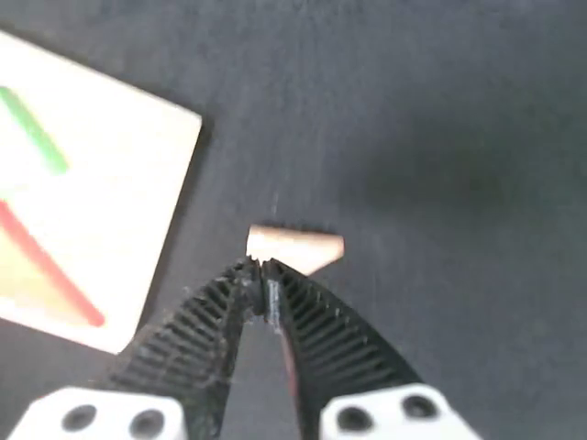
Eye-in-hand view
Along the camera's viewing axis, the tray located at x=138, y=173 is 0.14 m out.
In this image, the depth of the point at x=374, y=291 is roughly 0.16 m.
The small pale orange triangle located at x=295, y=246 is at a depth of 0.15 m.
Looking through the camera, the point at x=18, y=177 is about 0.14 m away.
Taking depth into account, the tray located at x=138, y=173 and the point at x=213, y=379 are 0.08 m apart.
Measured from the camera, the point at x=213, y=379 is 0.08 m away.
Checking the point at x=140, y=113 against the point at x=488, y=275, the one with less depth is the point at x=140, y=113.
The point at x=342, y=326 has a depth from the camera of 0.10 m.
